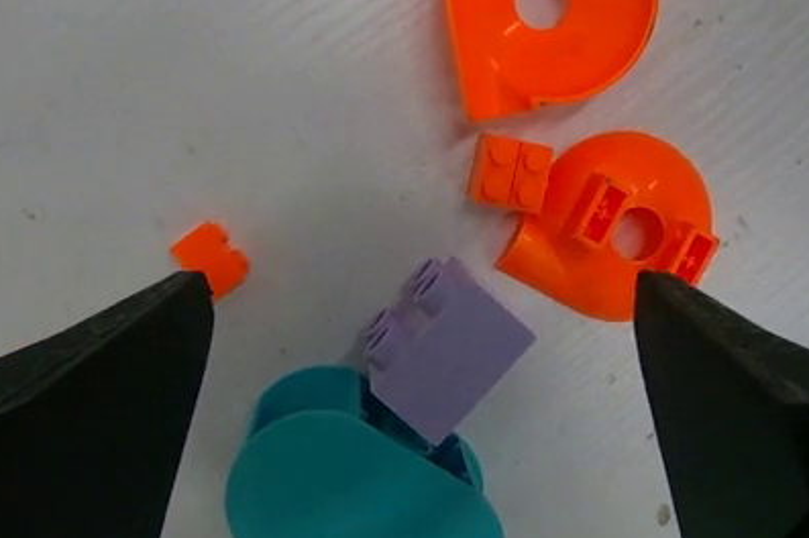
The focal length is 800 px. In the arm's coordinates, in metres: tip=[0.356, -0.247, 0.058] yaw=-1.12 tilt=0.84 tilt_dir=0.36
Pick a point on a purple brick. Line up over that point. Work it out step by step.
Purple brick: pixel (445, 343)
Going straight down, the gripper lands at: (406, 260)
Gap right in the image ≈ 0.007 m
Gap up in the image ≈ -0.013 m
Image right, in the arm's axes = (cos(yaw), sin(yaw)) = (cos(-1.12), sin(-1.12)) = (0.436, -0.900)
Image up, in the arm's axes = (-sin(yaw), cos(yaw)) = (0.900, 0.436)
Move = gap right × image right + gap up × image up = 0.007 × (0.436, -0.900) + (-0.013) × (0.900, 0.436) = (-0.009, -0.012) m
Goal = tip + move = (0.356, -0.247) + (-0.009, -0.012) = (0.347, -0.259) m
Distance to move = √((-0.009)² + (-0.012)²) = 0.015 m
Already lined up (within 0.02 m)? 0.015 < 0.02, so yes
